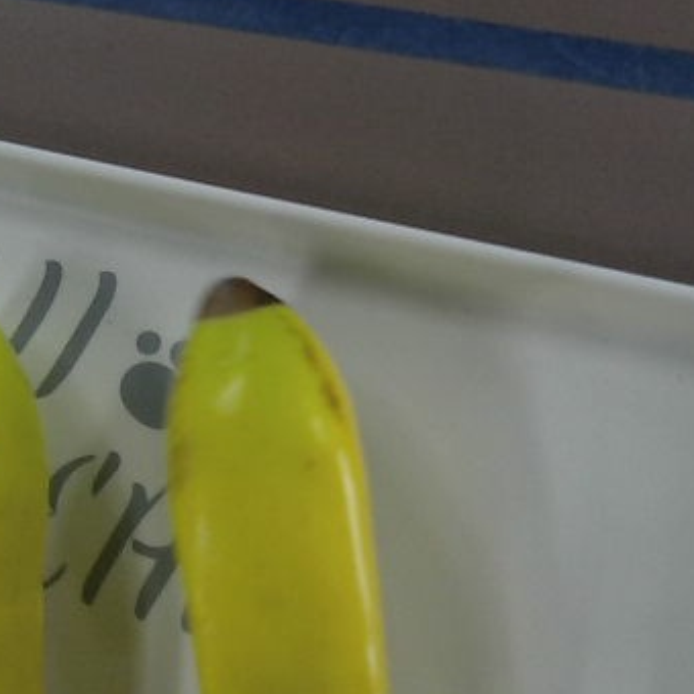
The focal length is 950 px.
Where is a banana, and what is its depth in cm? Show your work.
Pixel: (268, 480)
Opposite edges: (178, 553), (373, 530)
Size in pixels = √((373 - 178)² + (553 - 530)²) = 196 px
True size ≈ 3.2 cm
Distance from the camera = focal length · true size / size in pixels = 950 · 3.2 / 196 = 15.5 cm
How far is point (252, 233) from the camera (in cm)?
19.0
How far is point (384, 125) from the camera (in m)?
0.20
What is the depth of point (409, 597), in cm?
17.9
